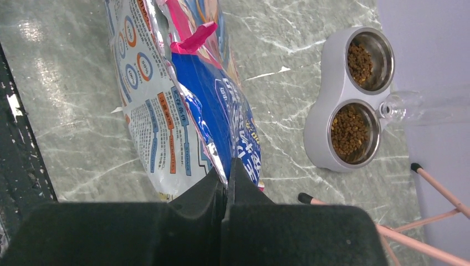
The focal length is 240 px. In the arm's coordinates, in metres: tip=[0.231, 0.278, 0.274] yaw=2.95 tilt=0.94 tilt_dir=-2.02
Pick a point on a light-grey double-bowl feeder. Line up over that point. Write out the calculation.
Light-grey double-bowl feeder: at (318, 130)
Spot straight below the gripper: (182, 147)
Error right in the image ≈ 0.247 m
Error up in the image ≈ 0.032 m
Image right, in the arm's axes = (cos(yaw), sin(yaw)) = (cos(2.95), sin(2.95)) = (-0.982, 0.190)
Image up, in the arm's axes = (-sin(yaw), cos(yaw)) = (-0.190, -0.982)
Move = error right × image right + error up × image up = 0.247 × (-0.982, 0.190) + 0.032 × (-0.190, -0.982) = (-0.249, 0.016) m
Target = tip + move = (0.231, 0.278) + (-0.249, 0.016) = (-0.018, 0.294) m
Distance to move = √((-0.249)² + 0.016²) = 0.250 m
Lined up before moving (within 0.02 m)? 0.250 ≥ 0.02, so no
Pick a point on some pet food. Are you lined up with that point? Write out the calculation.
Pet food: at (348, 130)
Spot straight below the gripper: (182, 147)
Error right in the image ≈ 0.320 m
Error up in the image ≈ 0.032 m
Image right, in the arm's axes = (cos(yaw), sin(yaw)) = (cos(2.95), sin(2.95)) = (-0.982, 0.190)
Image up, in the arm's axes = (-sin(yaw), cos(yaw)) = (-0.190, -0.982)
Move = error right × image right + error up × image up = 0.320 × (-0.982, 0.190) + 0.032 × (-0.190, -0.982) = (-0.320, 0.029) m
Target = tip + move = (0.231, 0.278) + (-0.320, 0.029) = (-0.089, 0.307) m
Distance to move = √((-0.320)² + 0.029²) = 0.321 m
Lined up (within 0.02 m)? 0.321 ≥ 0.02, so no
